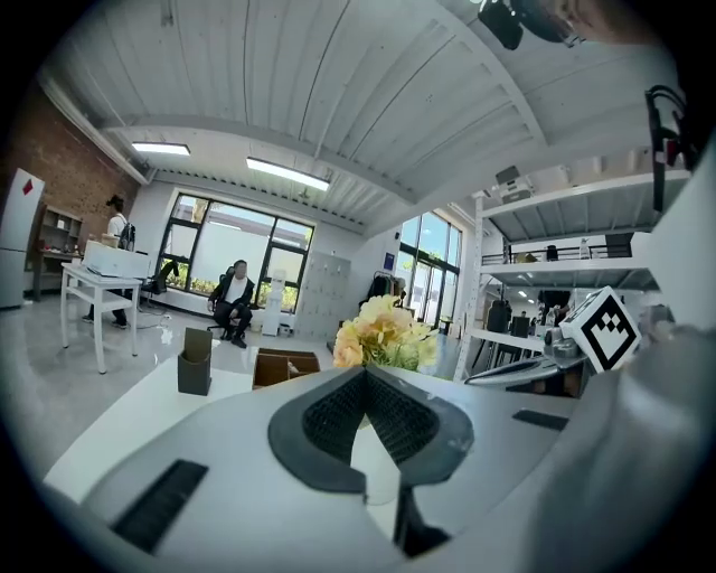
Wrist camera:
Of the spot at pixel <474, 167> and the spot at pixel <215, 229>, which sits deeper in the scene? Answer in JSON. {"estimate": "spot at pixel <215, 229>"}
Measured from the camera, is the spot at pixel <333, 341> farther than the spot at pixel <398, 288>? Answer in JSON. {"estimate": false}
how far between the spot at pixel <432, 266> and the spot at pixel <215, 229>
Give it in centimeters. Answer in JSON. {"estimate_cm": 627}
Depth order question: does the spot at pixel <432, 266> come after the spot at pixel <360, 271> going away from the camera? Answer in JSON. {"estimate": true}
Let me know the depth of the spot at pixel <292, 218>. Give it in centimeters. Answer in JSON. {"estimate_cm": 371}
